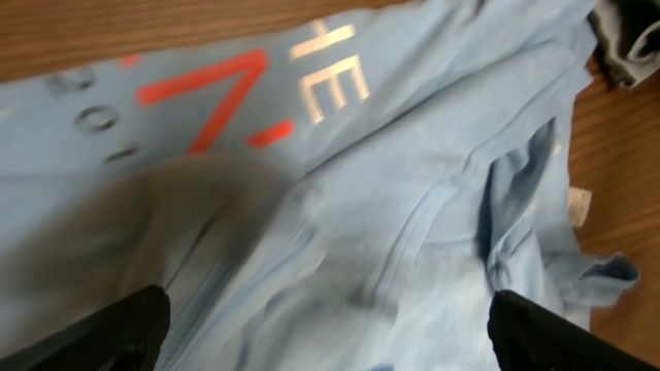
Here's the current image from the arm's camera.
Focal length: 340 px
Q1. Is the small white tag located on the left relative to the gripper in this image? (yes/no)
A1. No

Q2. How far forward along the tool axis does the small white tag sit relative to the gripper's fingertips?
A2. 13.7 centimetres

